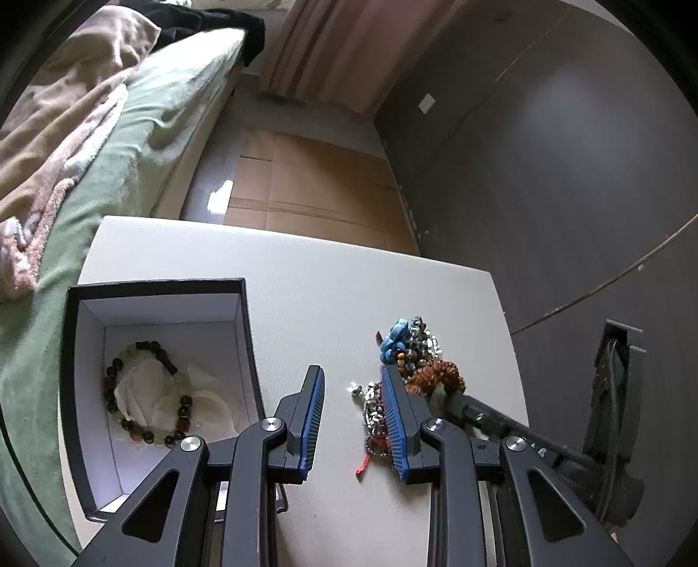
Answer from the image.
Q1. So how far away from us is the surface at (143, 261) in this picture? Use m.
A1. 0.16 meters

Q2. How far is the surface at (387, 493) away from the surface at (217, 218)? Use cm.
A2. 77 centimeters

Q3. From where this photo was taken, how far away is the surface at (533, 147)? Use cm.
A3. 55 centimeters

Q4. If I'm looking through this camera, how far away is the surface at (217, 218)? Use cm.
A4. 70 centimeters

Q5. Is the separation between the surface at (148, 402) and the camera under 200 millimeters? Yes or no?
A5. yes

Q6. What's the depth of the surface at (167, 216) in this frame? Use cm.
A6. 42 centimeters

